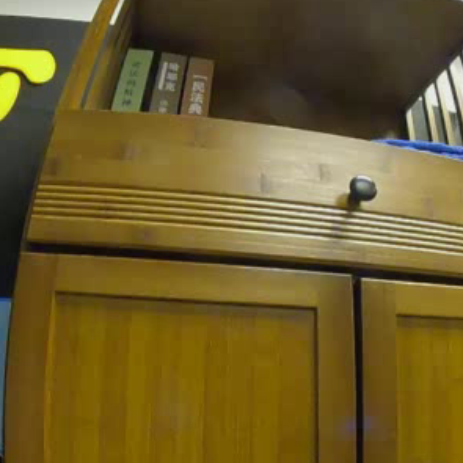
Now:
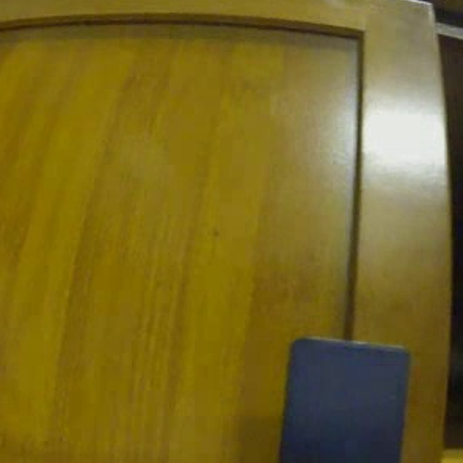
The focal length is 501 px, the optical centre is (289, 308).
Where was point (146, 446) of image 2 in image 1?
out of view
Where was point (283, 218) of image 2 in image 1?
[286, 409]
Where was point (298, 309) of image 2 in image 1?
[295, 444]
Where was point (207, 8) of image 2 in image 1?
[239, 295]
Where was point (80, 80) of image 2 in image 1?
[185, 342]
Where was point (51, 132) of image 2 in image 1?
[178, 372]
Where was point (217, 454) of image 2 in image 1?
out of view
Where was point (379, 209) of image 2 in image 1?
[323, 401]
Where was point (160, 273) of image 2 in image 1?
[242, 435]
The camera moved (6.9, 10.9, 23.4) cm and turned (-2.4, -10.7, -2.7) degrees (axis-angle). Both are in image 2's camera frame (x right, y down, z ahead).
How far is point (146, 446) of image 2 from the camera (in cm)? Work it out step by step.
In image 1: out of view, so can't triangulate
Depth by eye: about 14.1 cm
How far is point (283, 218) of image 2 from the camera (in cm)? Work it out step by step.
In image 1: (286, 409)
Lens distortion: too large to triangulate
Depth by eye: about 15.6 cm
